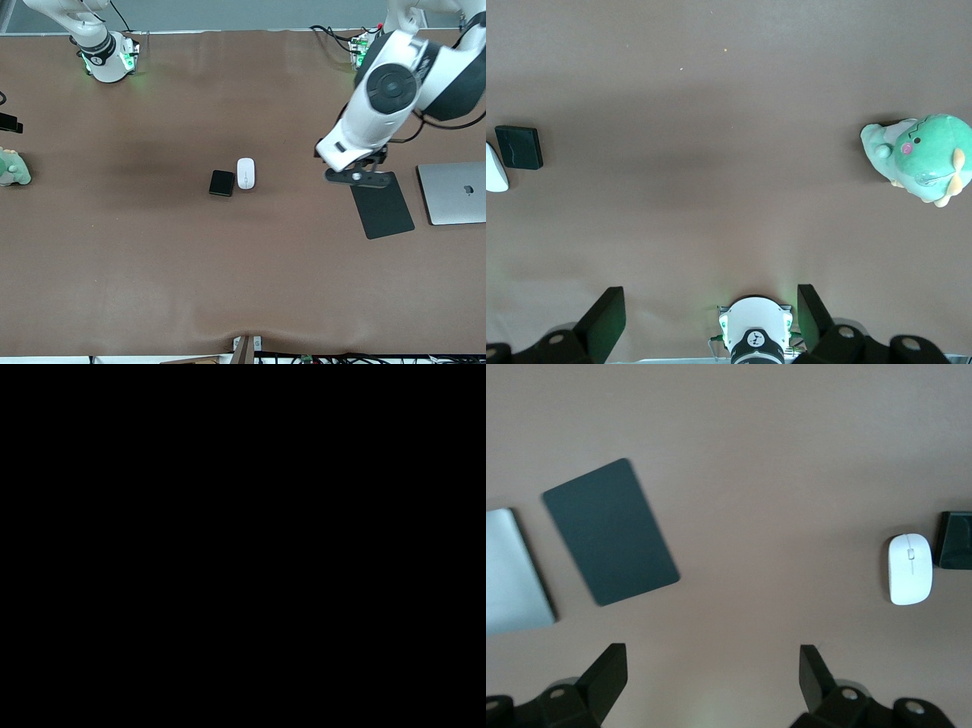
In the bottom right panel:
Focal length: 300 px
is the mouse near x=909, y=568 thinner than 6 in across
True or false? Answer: true
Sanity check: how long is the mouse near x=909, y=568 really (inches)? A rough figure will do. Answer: It measures roughly 4 in.
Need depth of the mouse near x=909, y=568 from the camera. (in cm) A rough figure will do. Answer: About 42 cm from the camera.
